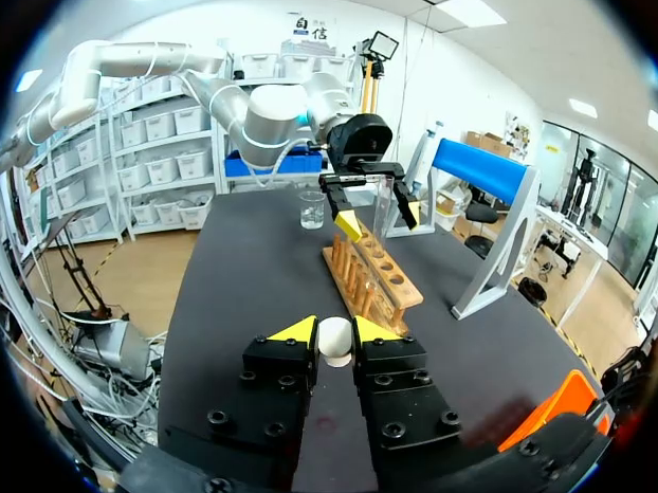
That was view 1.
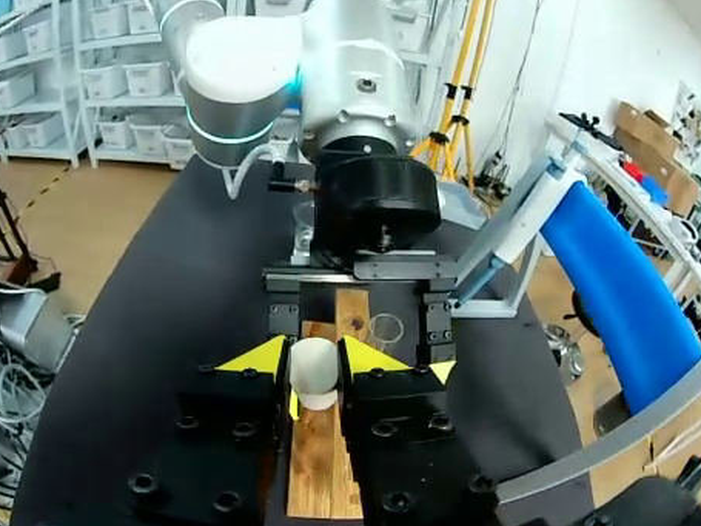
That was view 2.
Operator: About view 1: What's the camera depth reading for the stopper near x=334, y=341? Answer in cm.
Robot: 9.6
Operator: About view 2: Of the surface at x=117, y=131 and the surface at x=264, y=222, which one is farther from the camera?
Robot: surface at x=117, y=131
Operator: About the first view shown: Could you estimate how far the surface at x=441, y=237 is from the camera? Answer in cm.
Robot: 57.1
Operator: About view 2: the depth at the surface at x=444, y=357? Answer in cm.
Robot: 21.3
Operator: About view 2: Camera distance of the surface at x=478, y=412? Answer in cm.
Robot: 36.0
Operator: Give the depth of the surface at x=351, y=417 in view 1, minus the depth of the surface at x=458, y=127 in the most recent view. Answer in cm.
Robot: -165.0
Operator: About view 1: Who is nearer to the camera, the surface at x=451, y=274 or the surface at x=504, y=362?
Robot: surface at x=504, y=362
